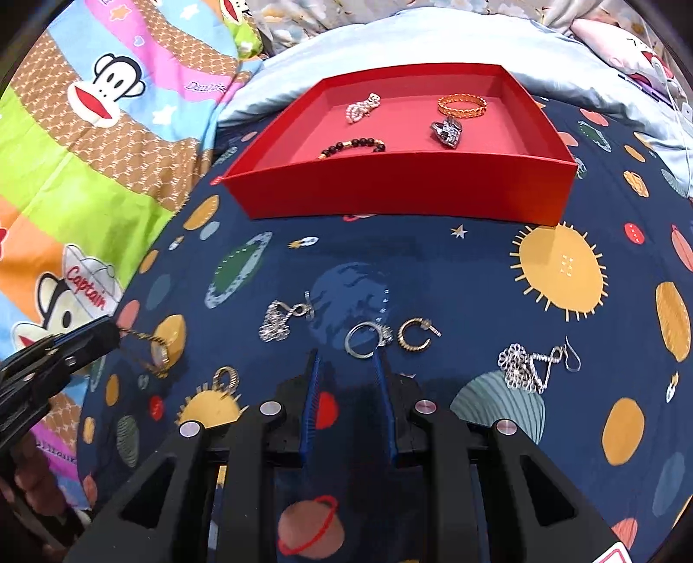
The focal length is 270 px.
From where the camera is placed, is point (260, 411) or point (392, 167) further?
point (392, 167)

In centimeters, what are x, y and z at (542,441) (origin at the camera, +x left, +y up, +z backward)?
(-8.9, -6.8, -8.4)

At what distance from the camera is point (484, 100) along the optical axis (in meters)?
0.214

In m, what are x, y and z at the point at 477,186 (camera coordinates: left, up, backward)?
(-0.072, 0.059, -0.129)

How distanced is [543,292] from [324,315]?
0.409ft

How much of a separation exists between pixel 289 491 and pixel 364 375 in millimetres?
75

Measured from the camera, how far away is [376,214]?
178 millimetres

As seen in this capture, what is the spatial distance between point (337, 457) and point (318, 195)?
0.158 m

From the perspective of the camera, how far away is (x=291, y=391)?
0.293 feet

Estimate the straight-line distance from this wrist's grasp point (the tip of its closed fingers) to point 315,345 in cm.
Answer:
2.6

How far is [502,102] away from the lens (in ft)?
0.724

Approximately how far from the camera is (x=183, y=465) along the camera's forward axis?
0.050 m

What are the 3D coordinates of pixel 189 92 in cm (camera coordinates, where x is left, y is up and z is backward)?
(36.8, 46.2, -41.1)

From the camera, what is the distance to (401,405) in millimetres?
82

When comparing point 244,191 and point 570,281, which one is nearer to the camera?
point 570,281

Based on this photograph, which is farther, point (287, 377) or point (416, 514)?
point (287, 377)

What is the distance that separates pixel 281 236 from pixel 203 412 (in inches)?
5.46

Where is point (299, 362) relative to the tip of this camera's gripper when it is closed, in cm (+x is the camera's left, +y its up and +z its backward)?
(2.8, -0.3, -1.4)

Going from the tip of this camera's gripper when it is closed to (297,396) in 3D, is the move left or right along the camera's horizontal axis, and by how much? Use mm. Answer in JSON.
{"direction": "left", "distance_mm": 18}

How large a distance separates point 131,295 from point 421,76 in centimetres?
44.1

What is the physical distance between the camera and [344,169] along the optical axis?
148mm

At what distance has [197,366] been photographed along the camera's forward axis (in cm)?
16.2

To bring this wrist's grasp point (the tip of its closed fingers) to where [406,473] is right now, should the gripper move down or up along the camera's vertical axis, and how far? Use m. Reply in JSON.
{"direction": "down", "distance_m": 0.045}

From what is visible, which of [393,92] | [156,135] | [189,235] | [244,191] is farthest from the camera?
[156,135]

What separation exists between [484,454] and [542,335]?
0.251 ft

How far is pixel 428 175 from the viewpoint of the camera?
13.5 centimetres

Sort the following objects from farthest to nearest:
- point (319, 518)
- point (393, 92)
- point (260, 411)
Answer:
point (393, 92) → point (319, 518) → point (260, 411)
